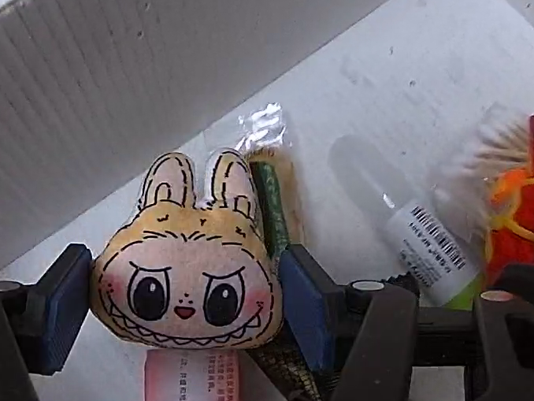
In reality, the rabbit-face plush charm is 0.042 metres wide.
Judging by eye, the rabbit-face plush charm is 0.140 metres from the camera.
